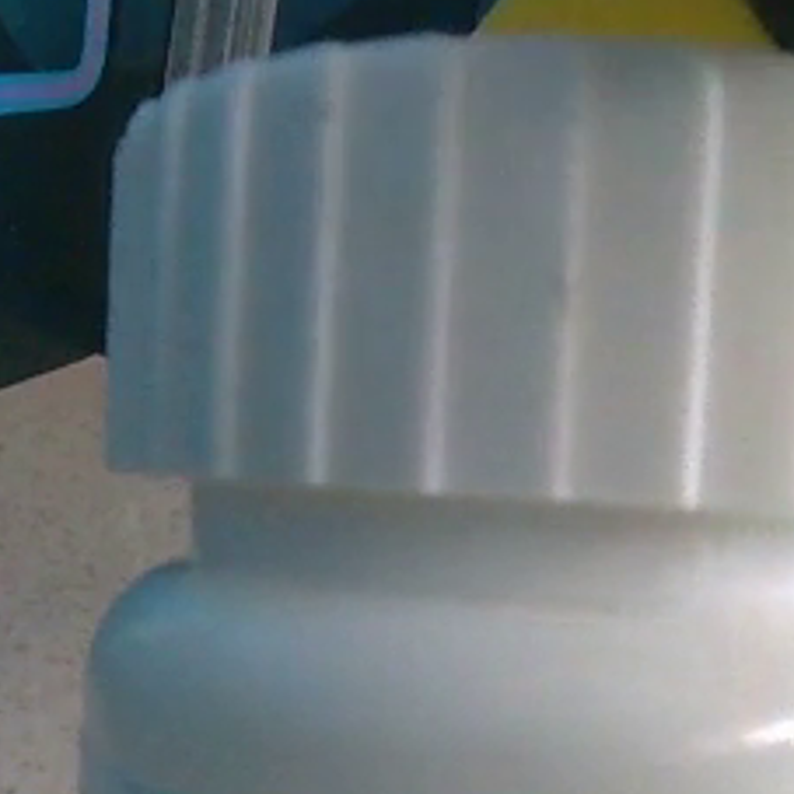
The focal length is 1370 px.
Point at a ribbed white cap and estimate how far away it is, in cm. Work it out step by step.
Position in the image: (550, 271)
Edges: (565, 499), (592, 45)
Apparent size = √((592 − 565)² + (499 − 45)²) = 455 px
Real size ≈ 1.5 cm
Distance from the camera = focal length × real size ÷ apparent size = 1370 × 1.5 ÷ 455 = 4.5 cm
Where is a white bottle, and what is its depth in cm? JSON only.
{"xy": [561, 753], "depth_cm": 4.6}
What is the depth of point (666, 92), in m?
0.04
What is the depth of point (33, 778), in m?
0.45
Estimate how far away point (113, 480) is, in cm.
64.2
